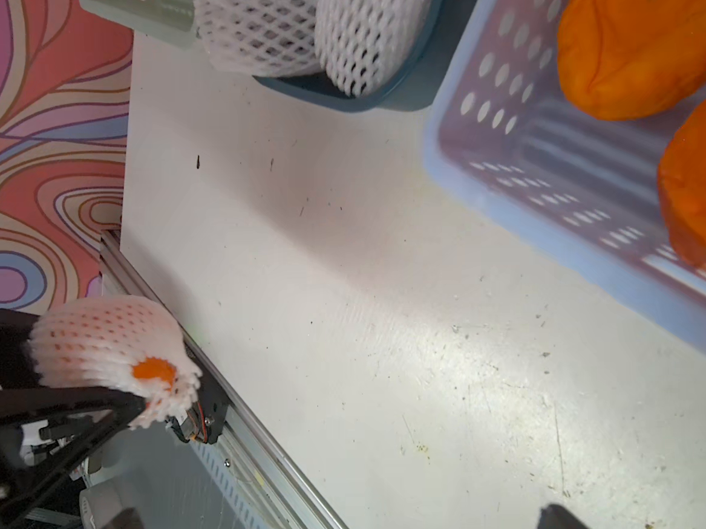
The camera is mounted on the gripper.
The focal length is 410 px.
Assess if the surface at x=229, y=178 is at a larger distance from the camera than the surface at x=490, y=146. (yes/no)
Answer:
Yes
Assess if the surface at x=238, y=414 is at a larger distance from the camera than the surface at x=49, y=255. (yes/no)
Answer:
No
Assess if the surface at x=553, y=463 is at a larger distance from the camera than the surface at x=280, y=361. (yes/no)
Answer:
No
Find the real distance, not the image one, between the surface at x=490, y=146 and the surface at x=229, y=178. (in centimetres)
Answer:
29.7
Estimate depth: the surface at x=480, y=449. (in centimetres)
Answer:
25.8
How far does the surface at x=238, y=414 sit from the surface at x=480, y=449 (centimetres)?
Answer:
28.9
